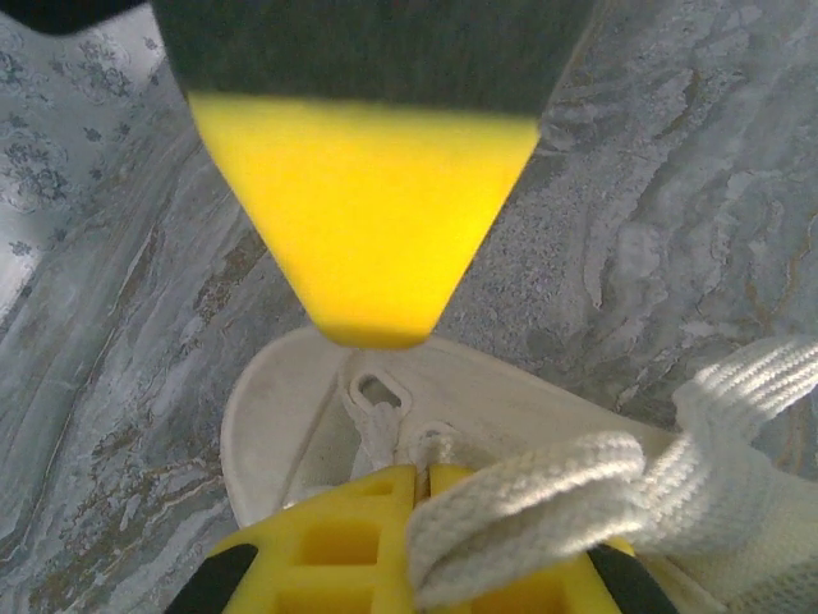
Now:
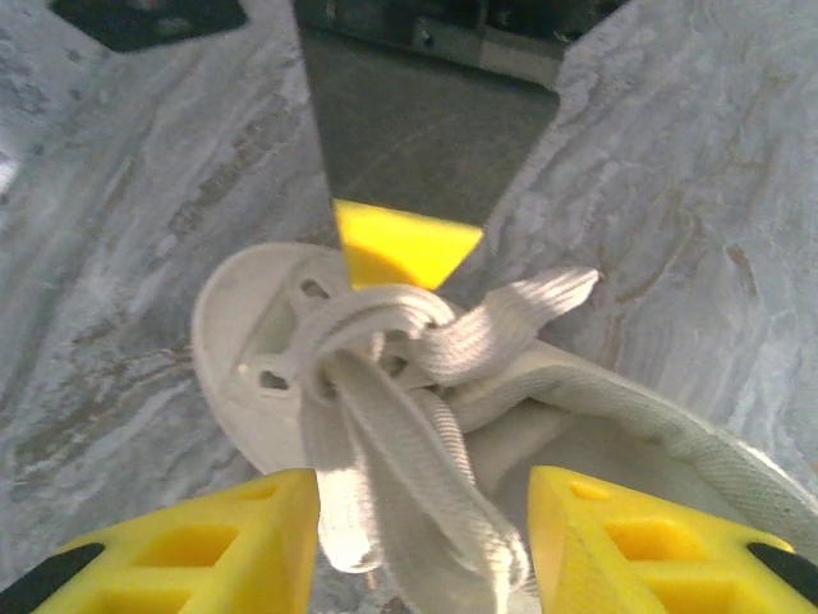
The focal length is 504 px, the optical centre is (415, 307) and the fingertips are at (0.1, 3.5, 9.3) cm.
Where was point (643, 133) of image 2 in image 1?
[774, 131]
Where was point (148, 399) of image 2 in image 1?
[179, 526]
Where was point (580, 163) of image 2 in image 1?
[694, 179]
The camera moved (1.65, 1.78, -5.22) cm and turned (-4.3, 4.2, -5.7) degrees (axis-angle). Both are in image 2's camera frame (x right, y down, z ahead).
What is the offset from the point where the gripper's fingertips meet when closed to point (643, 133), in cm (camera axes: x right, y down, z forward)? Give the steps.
In image 1: (774, 131)
Lens distortion: small
With the camera's turn undone = (774, 131) rotated by (4.3, -4.2, 5.7) degrees = (746, 132)
Parallax in x = 746 - 643 = 103 px
Pixels from centre = 746 - 415 = 331 px
Depth = (focal length · move right - pixels from centre · move ahead) / parallax = (504 · 1.65 - 331 · (-5.22)) / 103 = (831.6 - (-1727.82)) / 103 = 2559.42 / 103 = 24.8 cm
Right of the camera ≈ 11.4 cm
Down from the camera ≈ -8.7 cm
From the fingertips = (right, down, depth) - fingertips = (11.4, -8.7, 24.8) - (0.1, 3.5, 9.3) = (11.3, -12.2, 15.5) cm
Between the fingers? no
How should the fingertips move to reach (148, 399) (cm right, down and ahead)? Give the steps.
In image 1: (179, 526)
Lens distortion: small
With the camera's turn undone = (179, 526) rotated by (4.3, -4.2, 5.7) degrees = (120, 464)
Parallax in y = 464 - 399 = 65 px
Pixels from centre = 464 - 307 = 157 px
Depth = (focal length · move down - pixels from centre · move ahead) / parallax = (504 · 1.78 - 157 · (-5.22)) / 65 = (897.12 - (-819.54)) / 65 = 1716.66 / 65 = 26.4 cm
Right of the camera ≈ -14.1 cm
Down from the camera ≈ 4.9 cm
From the fingertips = (right, down, depth) - fingertips = (-14.1, 4.9, 26.4) - (0.1, 3.5, 9.3) = (-14.2, 1.4, 17.1) cm
Between the fingers? no
